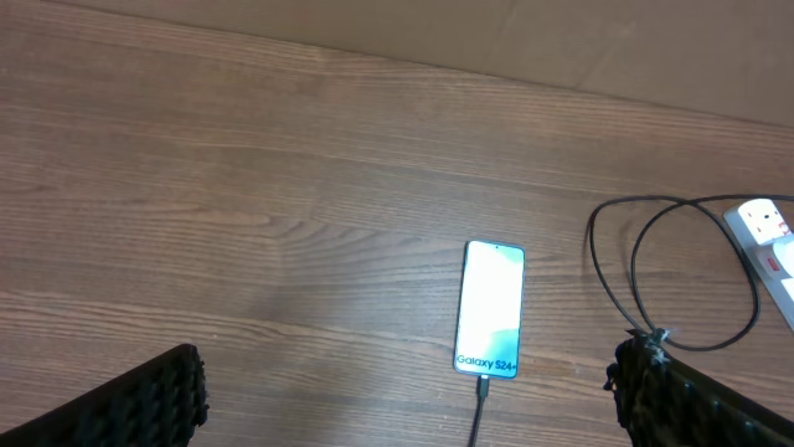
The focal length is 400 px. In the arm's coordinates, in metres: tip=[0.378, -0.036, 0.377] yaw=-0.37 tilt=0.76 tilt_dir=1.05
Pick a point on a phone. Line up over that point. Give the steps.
Phone: pixel (491, 291)
Spot straight below the gripper: (346, 349)
Gap right in the image ≈ 0.172 m
Gap up in the image ≈ 0.070 m
Image right, in the arm's axes = (cos(yaw), sin(yaw)) = (cos(-0.37), sin(-0.37)) = (0.932, -0.362)
Image up, in the arm's axes = (-sin(yaw), cos(yaw)) = (0.362, 0.932)
Move = gap right · image right + gap up · image up = 0.172 · (0.932, -0.362) + 0.070 · (0.362, 0.932) = (0.186, 0.003) m
New position = tip + move = (0.378, -0.036) + (0.186, 0.003) = (0.564, -0.033) m
Distance to move = √(0.186² + 0.003²) = 0.186 m
Lined up already (within 0.02 m)? 0.186 ≥ 0.02, so no
